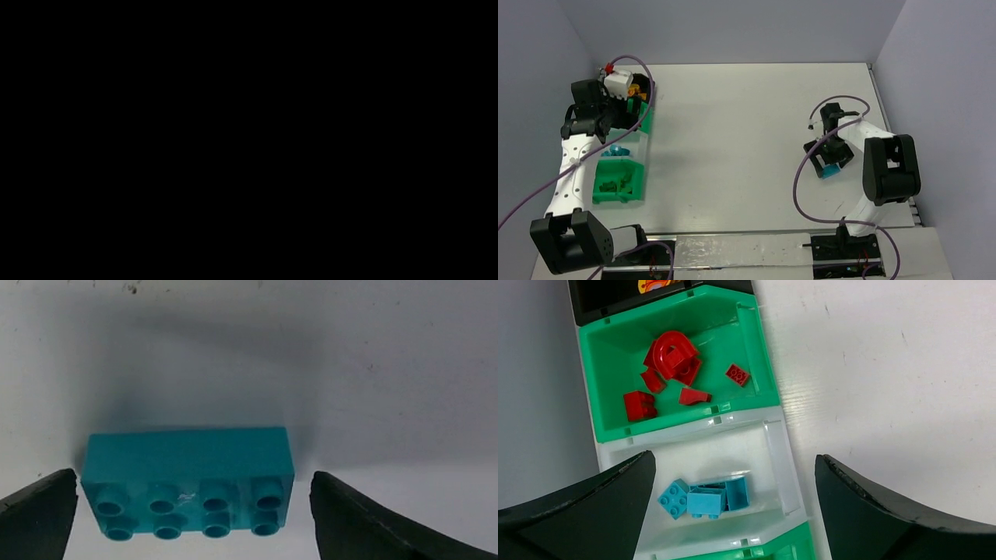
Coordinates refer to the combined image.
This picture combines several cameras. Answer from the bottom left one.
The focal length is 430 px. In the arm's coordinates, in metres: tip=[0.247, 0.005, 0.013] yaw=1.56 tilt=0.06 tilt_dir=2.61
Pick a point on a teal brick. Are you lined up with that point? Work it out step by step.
Teal brick: pixel (185, 460)
Spot straight below the gripper: (190, 480)
Gap right in the image ~ -0.001 m
Gap up in the image ~ 0.018 m
Image right, in the arm's axes = (cos(yaw), sin(yaw)) = (cos(1.56), sin(1.56)) = (0.011, 1.000)
Image up, in the arm's axes = (-sin(yaw), cos(yaw)) = (-1.000, 0.011)
Move = gap right * image right + gap up * image up = -0.001 * (0.011, 1.000) + 0.018 * (-1.000, 0.011) = (-0.018, -0.001) m
Target = tip + move = (0.247, 0.005) + (-0.018, -0.001) = (0.229, 0.004) m
Distance to move = sqrt((-0.018)**2 + (-0.001)**2) = 0.018 m
Lined up (within 0.02 m)? 0.018 < 0.02, so yes
